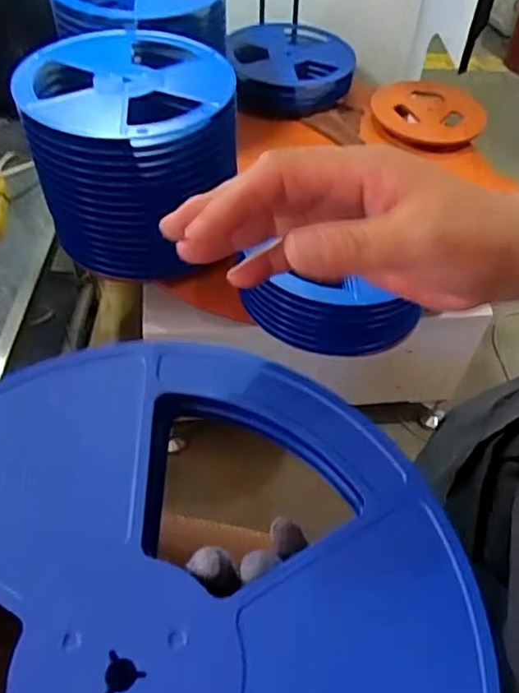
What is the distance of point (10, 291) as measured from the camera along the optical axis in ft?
3.690

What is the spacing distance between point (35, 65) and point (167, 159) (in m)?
0.281

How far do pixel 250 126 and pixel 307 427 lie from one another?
124.2 cm

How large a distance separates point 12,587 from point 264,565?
0.384ft

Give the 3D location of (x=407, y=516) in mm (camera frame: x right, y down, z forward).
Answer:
(72, 83, 274)

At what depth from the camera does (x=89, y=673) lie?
0.839 feet

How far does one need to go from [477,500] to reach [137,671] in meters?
0.245

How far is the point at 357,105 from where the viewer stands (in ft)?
4.663

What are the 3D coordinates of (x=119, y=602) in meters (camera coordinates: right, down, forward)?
(-0.064, 0.118, 0.268)

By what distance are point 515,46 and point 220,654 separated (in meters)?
2.864

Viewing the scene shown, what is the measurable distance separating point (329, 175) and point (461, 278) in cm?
6.9

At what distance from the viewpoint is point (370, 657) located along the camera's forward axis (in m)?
0.256

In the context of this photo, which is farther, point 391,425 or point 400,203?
point 391,425

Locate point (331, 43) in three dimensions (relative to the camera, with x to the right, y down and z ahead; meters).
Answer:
(0.184, -0.757, 1.486)

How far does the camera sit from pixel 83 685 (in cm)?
25.4

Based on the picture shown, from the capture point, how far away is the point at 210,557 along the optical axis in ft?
0.907

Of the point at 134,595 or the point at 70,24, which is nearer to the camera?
the point at 134,595

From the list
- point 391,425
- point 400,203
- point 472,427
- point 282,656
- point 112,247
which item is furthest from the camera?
point 391,425

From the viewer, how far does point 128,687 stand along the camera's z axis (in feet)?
0.827

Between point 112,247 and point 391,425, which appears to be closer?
point 112,247

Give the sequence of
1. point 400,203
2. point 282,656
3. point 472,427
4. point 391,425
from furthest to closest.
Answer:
1. point 391,425
2. point 472,427
3. point 282,656
4. point 400,203

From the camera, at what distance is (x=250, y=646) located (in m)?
0.256

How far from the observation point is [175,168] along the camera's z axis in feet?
2.885
